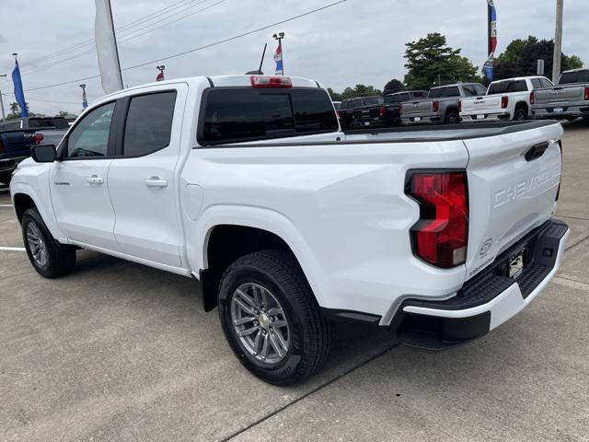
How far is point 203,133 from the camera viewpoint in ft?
10.8

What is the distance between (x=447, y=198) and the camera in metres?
2.11

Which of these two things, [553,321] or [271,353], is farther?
[553,321]

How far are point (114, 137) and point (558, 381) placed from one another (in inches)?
136

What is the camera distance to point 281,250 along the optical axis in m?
2.89

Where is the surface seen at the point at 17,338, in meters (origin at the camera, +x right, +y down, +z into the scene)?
(-2.14, 0.91, 3.88)

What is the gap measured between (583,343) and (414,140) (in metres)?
2.03

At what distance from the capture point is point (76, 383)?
315 centimetres

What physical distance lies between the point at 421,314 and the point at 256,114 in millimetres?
2087

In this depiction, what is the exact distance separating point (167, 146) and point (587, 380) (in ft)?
9.50

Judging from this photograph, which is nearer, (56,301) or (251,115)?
(251,115)

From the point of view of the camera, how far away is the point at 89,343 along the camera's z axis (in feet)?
12.1

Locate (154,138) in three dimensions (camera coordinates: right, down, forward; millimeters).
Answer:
(-994, -583, 3555)

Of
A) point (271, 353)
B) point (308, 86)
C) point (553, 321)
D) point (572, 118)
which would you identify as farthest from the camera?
point (572, 118)

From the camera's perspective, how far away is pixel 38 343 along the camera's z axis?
3.75 meters

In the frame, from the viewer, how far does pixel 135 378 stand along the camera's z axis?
10.4 ft

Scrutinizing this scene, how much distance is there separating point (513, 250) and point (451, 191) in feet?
2.81

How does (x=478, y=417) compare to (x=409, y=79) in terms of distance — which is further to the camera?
(x=409, y=79)

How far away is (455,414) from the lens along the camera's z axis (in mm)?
2574

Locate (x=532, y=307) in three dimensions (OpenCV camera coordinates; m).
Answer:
(1.80, 0.65, 3.80)

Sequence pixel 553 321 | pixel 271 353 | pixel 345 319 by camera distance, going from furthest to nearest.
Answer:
pixel 553 321 > pixel 271 353 > pixel 345 319

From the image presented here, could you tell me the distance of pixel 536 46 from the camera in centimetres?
6525

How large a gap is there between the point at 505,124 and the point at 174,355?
2723mm
